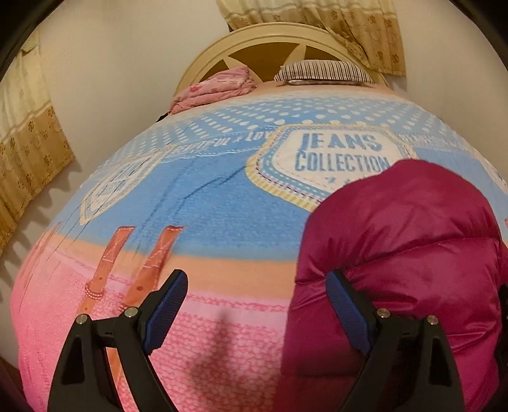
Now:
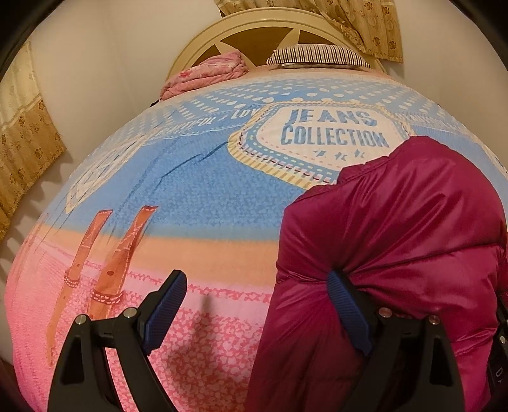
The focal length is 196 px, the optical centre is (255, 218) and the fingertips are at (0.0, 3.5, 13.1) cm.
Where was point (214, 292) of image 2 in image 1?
[243, 306]
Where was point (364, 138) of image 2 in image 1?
[371, 164]
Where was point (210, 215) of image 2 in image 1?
[235, 237]
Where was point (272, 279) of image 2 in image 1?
[292, 292]
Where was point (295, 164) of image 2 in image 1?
[309, 191]
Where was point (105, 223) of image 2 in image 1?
[127, 239]
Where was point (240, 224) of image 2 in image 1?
[263, 246]
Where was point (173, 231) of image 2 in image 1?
[201, 252]
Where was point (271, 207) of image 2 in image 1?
[290, 231]
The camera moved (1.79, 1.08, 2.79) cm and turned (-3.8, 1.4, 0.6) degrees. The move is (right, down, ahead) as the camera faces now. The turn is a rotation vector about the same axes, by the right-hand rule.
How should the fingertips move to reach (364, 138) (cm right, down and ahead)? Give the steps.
Same point in image 1: (371, 164)
Lens distortion: too large to triangulate
Depth ≈ 24.9 cm
Right of the camera ≈ 16.8 cm
Down from the camera ≈ -12.3 cm
From the fingertips = (right, down, depth) - fingertips = (16.8, -12.3, 24.9) - (0.0, 3.5, 13.1) = (16.8, -15.8, 11.8) cm
Between the fingers? no
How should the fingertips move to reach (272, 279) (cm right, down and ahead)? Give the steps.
Same point in image 1: (292, 292)
Lens distortion: too large to triangulate
Depth ≈ 14.0 cm
Right of the camera = (x - centre x) × depth / focal length = (272 - 255) × 14.0 / 196 = 1.2 cm
Down from the camera = (y - centre y) × depth / focal length = (279 - 218) × 14.0 / 196 = 4.4 cm
From the fingertips = (right, down, depth) - fingertips = (1.2, 4.4, 14.0) - (0.0, 3.5, 13.1) = (1.2, 0.9, 0.9) cm
Between the fingers? maybe
